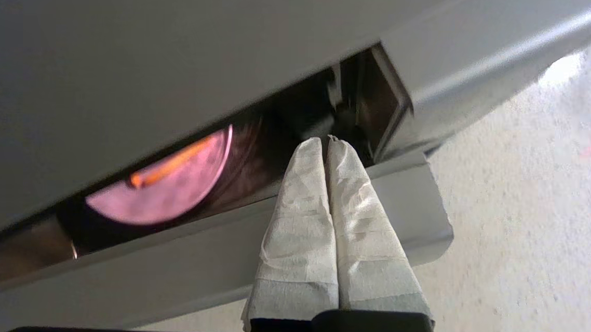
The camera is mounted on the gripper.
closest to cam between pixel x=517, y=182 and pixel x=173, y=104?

pixel x=173, y=104

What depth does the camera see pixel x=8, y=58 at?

about 12.7cm

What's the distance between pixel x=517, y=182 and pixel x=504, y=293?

about 12.3cm

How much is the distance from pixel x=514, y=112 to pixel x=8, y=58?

about 43.6cm

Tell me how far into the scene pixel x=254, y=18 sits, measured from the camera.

about 12.0cm

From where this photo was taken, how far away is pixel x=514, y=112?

about 37.7cm

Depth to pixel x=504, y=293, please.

about 36.6cm

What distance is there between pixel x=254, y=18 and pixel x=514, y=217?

about 37.5cm

